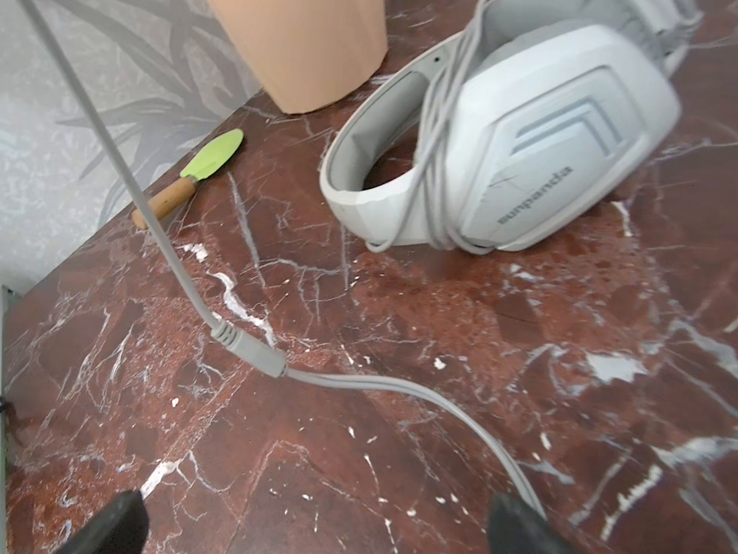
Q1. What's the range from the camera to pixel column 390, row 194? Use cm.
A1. approximately 21.7 cm

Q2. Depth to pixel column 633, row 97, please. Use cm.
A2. approximately 18.5 cm

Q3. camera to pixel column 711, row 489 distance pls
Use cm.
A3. approximately 16.0 cm

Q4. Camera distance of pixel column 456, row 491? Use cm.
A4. approximately 17.9 cm

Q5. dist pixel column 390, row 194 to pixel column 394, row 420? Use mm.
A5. approximately 116 mm

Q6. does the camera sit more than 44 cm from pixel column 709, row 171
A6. no

